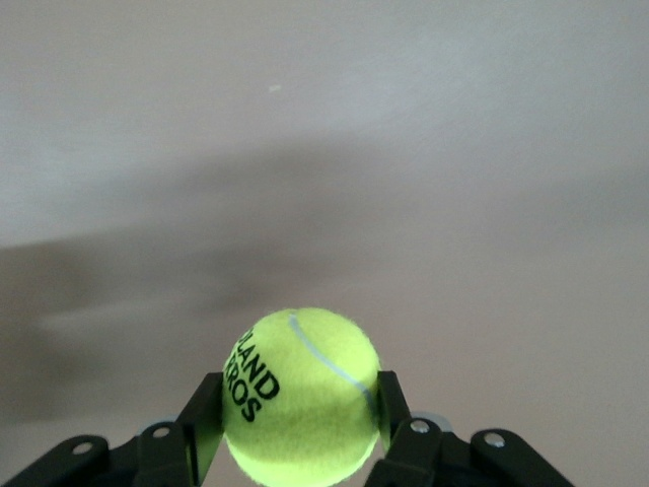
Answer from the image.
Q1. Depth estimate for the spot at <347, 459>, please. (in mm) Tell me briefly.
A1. Estimated at 136 mm.

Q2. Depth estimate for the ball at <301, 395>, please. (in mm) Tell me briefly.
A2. Estimated at 132 mm.

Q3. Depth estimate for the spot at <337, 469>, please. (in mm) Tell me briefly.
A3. Estimated at 135 mm.

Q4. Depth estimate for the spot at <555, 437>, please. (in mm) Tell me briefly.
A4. Estimated at 461 mm.

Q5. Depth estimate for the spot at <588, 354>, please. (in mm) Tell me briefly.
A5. Estimated at 428 mm.

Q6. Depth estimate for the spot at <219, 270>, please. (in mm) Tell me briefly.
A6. Estimated at 411 mm.

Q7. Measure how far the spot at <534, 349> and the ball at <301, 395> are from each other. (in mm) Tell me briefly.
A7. It's about 385 mm.

